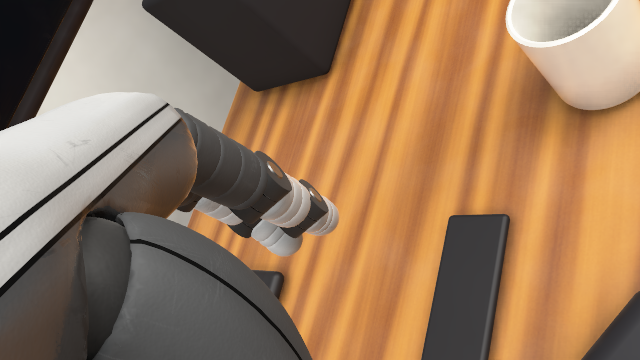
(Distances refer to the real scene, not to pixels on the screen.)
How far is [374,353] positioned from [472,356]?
3.45 inches

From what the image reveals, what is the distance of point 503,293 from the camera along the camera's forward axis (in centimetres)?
40.7

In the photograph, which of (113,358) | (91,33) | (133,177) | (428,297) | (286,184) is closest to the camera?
(113,358)

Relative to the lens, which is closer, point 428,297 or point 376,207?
point 428,297

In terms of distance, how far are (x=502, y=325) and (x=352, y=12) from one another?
1.376 ft

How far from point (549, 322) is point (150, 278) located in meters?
0.350

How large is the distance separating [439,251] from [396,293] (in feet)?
0.158

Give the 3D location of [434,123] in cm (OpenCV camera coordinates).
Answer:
(10.1, -5.0, 52.0)

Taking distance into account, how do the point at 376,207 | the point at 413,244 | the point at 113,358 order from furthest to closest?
the point at 376,207 → the point at 413,244 → the point at 113,358

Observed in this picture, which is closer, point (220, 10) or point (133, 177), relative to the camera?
point (133, 177)

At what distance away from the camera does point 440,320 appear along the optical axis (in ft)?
1.379

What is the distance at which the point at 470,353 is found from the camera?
15.53 inches

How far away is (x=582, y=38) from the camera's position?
356mm

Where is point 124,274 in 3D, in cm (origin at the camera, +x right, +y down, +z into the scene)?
(-2.7, 1.3, 8.2)

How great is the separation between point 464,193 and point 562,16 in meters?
0.149

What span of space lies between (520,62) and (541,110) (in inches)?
2.20

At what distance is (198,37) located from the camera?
0.654m

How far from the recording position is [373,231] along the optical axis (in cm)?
51.1

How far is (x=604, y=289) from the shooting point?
0.364 metres

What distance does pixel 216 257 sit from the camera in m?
0.090

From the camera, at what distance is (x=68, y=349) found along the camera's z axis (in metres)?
0.071

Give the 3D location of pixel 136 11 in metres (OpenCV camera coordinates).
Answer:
(-0.331, -0.304, 1.060)

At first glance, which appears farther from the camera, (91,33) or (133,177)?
(91,33)
